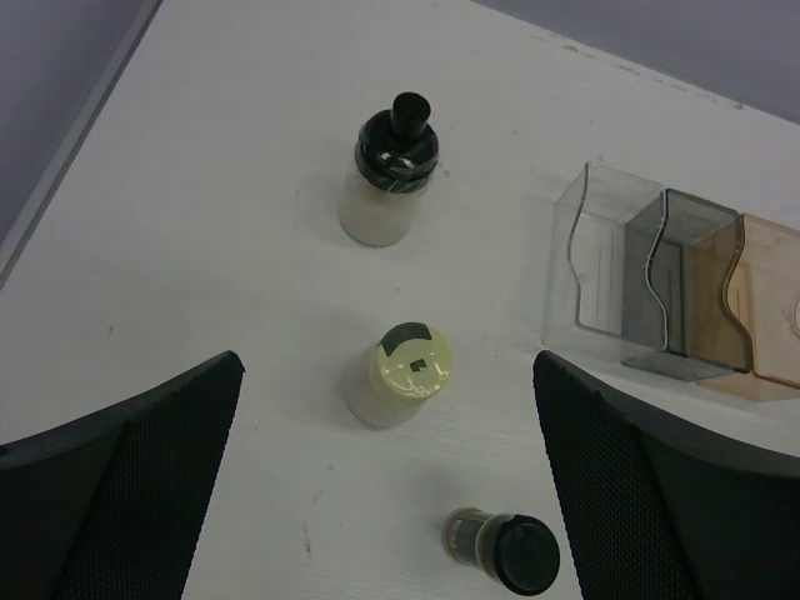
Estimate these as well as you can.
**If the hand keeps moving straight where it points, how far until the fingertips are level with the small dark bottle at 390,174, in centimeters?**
20.0

